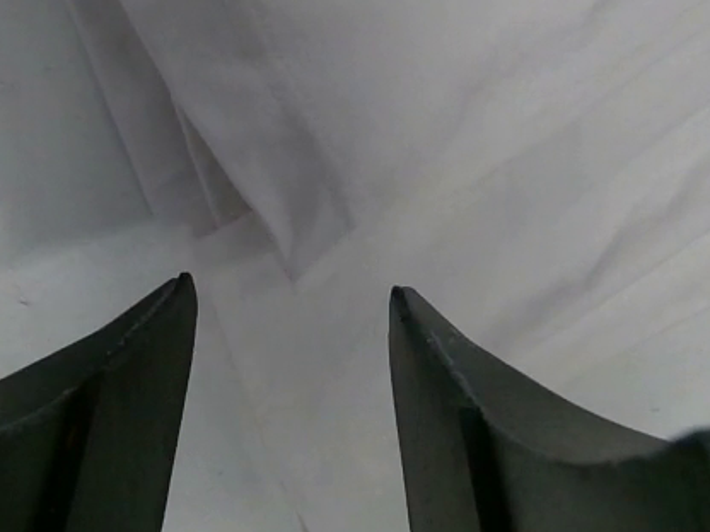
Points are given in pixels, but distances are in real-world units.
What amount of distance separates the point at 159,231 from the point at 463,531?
0.379ft

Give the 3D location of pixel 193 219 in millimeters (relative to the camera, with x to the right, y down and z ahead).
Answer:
(-41, -12, 168)

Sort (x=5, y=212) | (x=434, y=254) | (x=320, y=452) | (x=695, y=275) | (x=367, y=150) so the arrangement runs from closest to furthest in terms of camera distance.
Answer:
(x=5, y=212) → (x=367, y=150) → (x=434, y=254) → (x=320, y=452) → (x=695, y=275)

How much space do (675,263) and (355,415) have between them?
130 millimetres

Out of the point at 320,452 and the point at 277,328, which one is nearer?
the point at 277,328

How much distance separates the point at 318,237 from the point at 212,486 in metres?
0.094

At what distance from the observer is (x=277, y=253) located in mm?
184

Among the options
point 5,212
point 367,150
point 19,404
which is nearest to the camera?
point 19,404

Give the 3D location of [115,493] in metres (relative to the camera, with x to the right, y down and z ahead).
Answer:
(-0.033, 0.031, 0.093)

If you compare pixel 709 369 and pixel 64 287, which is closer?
pixel 64 287

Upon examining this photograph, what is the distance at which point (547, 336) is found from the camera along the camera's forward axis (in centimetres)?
25.0

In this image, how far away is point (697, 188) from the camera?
23.6 centimetres

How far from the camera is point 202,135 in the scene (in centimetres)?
15.7

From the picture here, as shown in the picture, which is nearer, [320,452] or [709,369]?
[320,452]

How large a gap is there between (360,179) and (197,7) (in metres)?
0.064

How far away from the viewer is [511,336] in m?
0.244

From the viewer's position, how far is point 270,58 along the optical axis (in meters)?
0.155

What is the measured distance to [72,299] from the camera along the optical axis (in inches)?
6.51

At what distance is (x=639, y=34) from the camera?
0.642 ft

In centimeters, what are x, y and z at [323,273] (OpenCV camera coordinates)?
(-0.9, 0.2, 19.4)

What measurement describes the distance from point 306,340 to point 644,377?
0.559ft

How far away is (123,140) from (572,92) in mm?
127

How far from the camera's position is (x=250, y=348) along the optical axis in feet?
0.648
